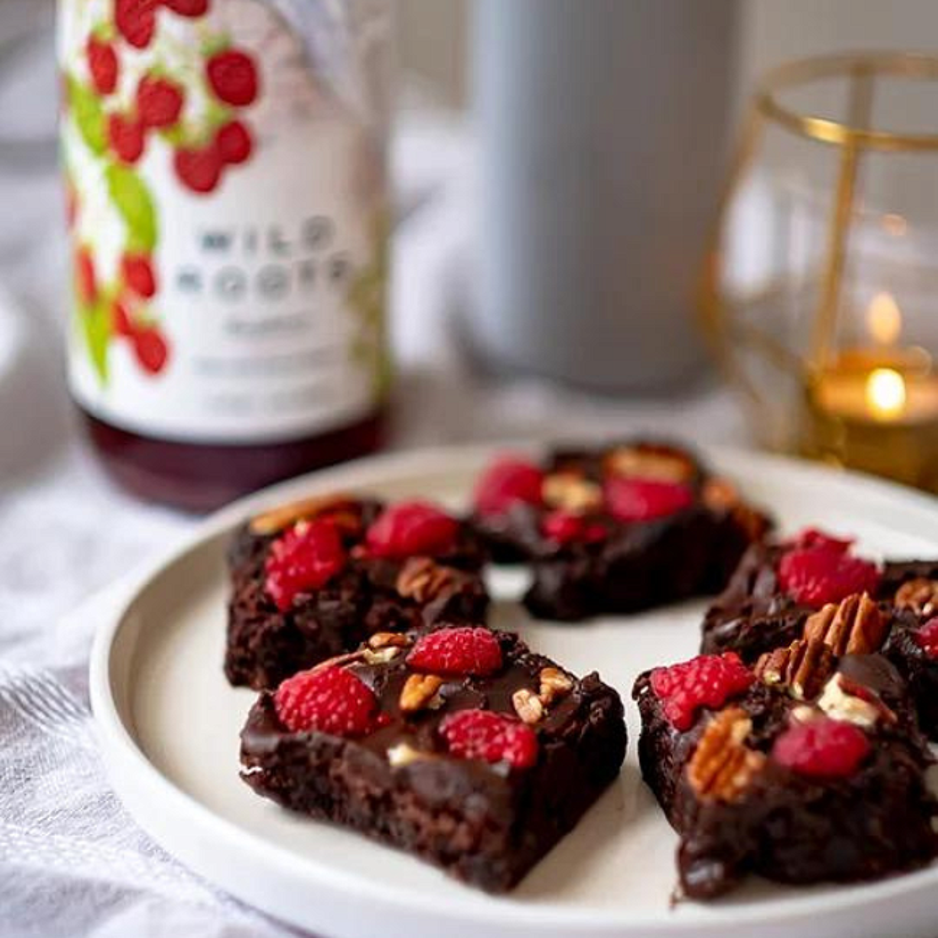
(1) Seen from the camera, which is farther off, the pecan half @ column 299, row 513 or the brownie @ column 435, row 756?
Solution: The pecan half is farther.
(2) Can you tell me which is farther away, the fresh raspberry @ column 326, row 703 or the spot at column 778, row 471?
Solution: That's the spot at column 778, row 471.
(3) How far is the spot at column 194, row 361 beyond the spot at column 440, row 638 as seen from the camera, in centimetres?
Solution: by 10.5 centimetres
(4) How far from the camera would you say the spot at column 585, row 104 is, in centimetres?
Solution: About 72.6 centimetres from the camera.
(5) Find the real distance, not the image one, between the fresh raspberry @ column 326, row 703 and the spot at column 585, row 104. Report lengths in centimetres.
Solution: roughly 24.1 centimetres
